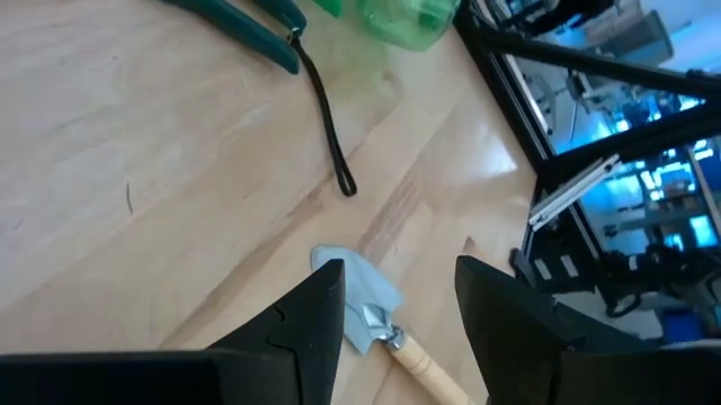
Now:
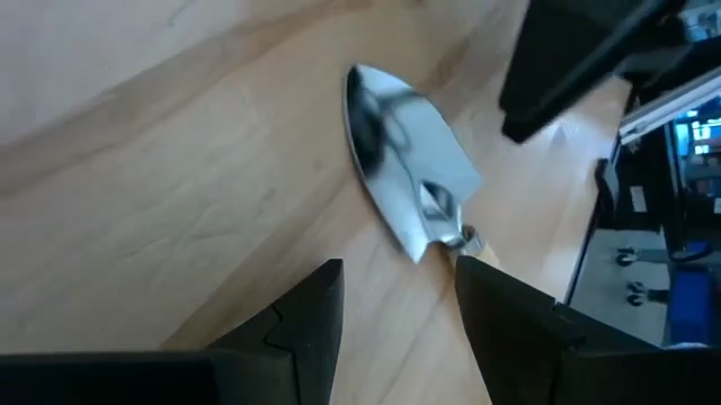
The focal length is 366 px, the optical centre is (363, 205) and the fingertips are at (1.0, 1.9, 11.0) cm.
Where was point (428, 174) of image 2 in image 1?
[367, 299]
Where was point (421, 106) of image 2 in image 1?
[358, 260]
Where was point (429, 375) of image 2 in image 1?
out of view
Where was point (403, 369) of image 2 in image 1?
out of view
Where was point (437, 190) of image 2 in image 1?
[374, 307]
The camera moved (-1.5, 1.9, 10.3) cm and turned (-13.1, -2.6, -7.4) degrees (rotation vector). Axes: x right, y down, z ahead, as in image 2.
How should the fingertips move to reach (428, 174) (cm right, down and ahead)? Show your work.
In image 1: (367, 299)
Lens distortion: small
Corrected for the turn = (367, 299) rotated by (13.1, 2.6, 7.4) degrees = (377, 214)
Disparity in x = 377 - 428 = -51 px
Pixels from centre = 377 - 363 = 14 px
Depth = (focal length * move right - pixels from centre * move ahead) / disparity = (366 * (-1.5) - 14 * 10.3) / (-51) = (-549 - 144.2) / (-51) = -693.2 / (-51) = 13.6 cm
Right of the camera = (x - centre x) * depth / focal length = (428 - 363) * 13.6 / 366 = 2.4 cm
Down from the camera = (y - centre y) * depth / focal length = (174 - 205) * 13.6 / 366 = -1.2 cm
From the fingertips = (right, down, depth) - fingertips = (2.4, -1.2, 13.6) - (1.0, 1.9, 11.0) = (1.4, -3.1, 2.6) cm
Is that point where the fingertips would close? no
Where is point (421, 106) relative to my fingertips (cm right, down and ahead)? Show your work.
In image 1: (358, 260)
Lens distortion: small
Corrected for the turn = (358, 260) rotated by (13.1, 2.6, 7.4) degrees = (373, 176)
Disparity in y = 176 - 106 = 70 px
Pixels from centre = 176 - 205 = -29 px
Depth = (focal length * move down - pixels from centre * move ahead) / disparity = (366 * 1.9 - (-29) * 10.3) / 70 = (695.4 - (-298.7)) / 70 = 994.1 / 70 = 14.2 cm
Right of the camera = (x - centre x) * depth / focal length = (421 - 363) * 14.2 / 366 = 2.3 cm
Down from the camera = (y - centre y) * depth / focal length = (106 - 205) * 14.2 / 366 = -3.8 cm
From the fingertips = (right, down, depth) - fingertips = (2.3, -3.8, 14.2) - (1.0, 1.9, 11.0) = (1.3, -5.7, 3.2) cm
Is that point where the fingertips would close? no
